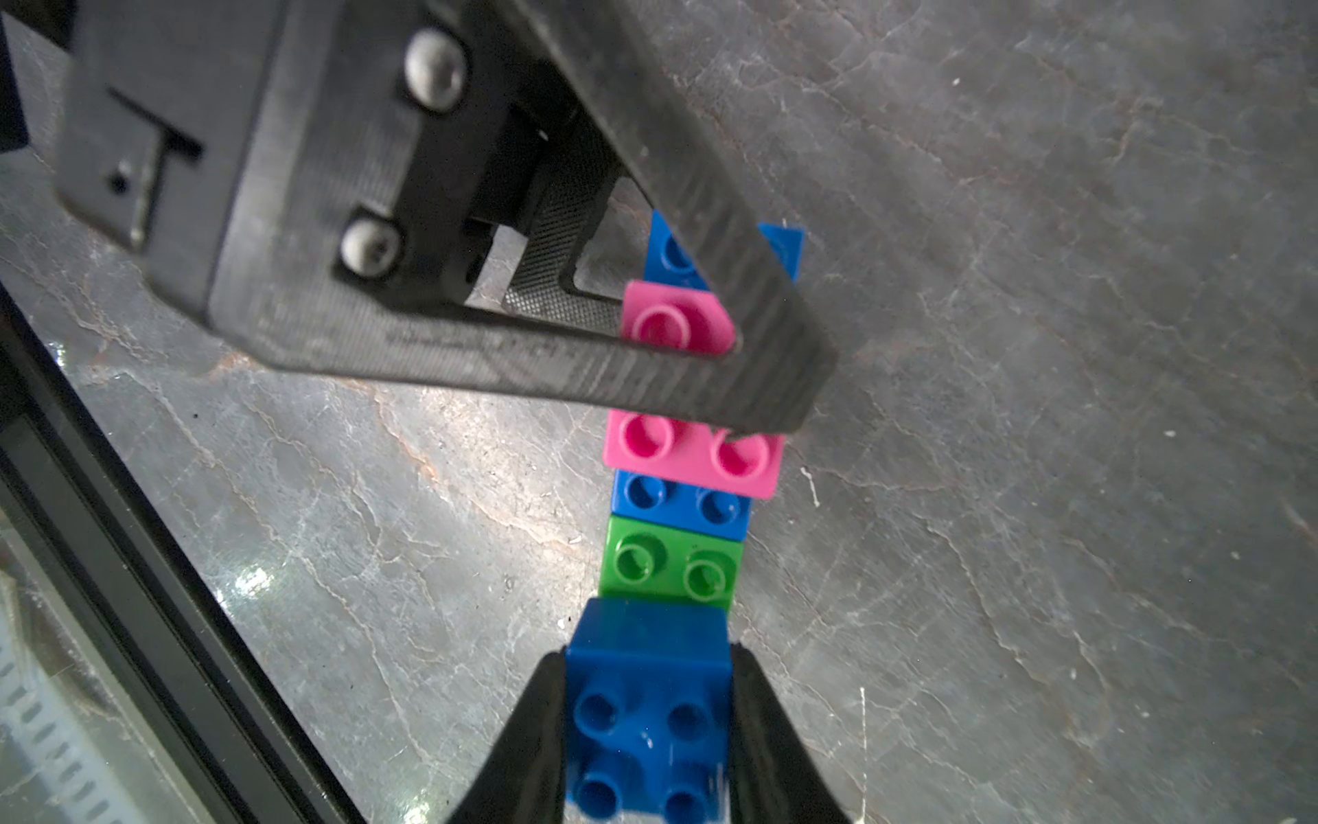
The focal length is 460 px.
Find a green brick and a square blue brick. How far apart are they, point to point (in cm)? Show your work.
Green brick: at (666, 564), depth ≈ 9.8 cm
Square blue brick: at (661, 502), depth ≈ 9.5 cm
Difference in the image plane ≈ 1.3 cm
Depth difference = 9.8 - 9.5 = 0.3 cm
Total distance = √(difference in the image plane² + depth difference²) = √(1.3² + 0.3²) = 1.3 cm
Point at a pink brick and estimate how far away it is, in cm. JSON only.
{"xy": [675, 450], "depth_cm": 8.1}
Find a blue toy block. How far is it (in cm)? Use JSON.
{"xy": [647, 650], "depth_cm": 8.4}
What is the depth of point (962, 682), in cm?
17.7
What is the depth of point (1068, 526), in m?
0.168
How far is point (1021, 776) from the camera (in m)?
0.178
